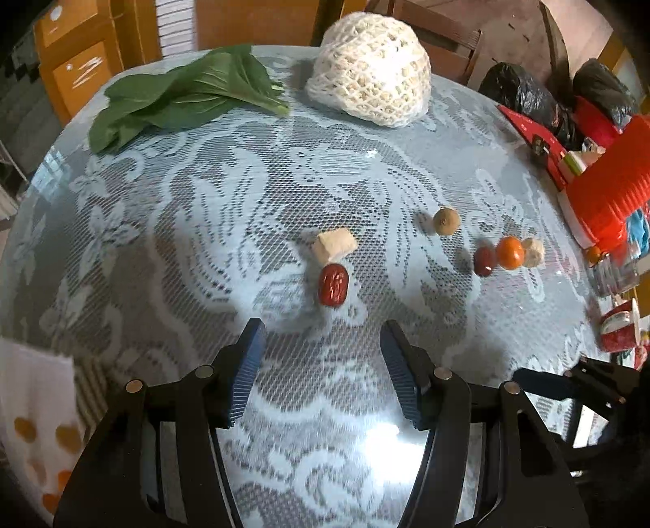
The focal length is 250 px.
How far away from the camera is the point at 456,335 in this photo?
0.581 ft

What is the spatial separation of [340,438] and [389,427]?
0.035m

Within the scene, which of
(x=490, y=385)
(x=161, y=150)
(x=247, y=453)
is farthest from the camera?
(x=161, y=150)

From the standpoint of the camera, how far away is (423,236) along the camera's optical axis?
0.682 feet

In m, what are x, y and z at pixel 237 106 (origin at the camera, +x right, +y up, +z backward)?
(-0.099, 0.187, -0.236)

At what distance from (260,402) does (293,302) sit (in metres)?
0.071

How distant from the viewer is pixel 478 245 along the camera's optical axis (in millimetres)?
217

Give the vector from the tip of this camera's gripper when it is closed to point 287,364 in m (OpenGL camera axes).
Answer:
(-0.022, -0.028, -0.021)

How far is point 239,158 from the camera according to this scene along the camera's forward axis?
0.207 metres

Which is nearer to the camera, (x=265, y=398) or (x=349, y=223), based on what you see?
(x=265, y=398)

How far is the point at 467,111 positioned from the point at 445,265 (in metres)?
0.360

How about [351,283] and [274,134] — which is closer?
[351,283]

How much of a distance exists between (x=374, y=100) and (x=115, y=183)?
0.276m

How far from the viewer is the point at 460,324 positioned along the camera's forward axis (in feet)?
0.594

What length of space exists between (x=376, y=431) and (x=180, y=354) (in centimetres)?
14.3

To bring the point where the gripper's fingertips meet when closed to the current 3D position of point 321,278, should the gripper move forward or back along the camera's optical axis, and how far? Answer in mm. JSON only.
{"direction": "forward", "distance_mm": 28}

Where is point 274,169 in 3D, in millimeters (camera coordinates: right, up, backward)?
(-42, 86, -208)

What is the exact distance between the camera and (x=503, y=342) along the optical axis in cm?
17.8

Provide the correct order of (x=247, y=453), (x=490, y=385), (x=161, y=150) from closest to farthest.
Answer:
(x=247, y=453)
(x=490, y=385)
(x=161, y=150)

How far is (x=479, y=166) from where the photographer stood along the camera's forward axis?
0.897 feet

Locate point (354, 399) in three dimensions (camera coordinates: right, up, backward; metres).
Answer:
(0.021, -0.089, -0.151)

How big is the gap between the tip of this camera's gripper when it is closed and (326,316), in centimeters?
3.7

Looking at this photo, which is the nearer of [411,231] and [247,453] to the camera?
[247,453]

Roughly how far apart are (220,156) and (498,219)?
1.015ft

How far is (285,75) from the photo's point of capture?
0.920 ft

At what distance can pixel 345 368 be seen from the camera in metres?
0.156

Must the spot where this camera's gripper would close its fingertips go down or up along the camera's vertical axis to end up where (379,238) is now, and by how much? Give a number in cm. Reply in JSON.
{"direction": "up", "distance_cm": 5.7}
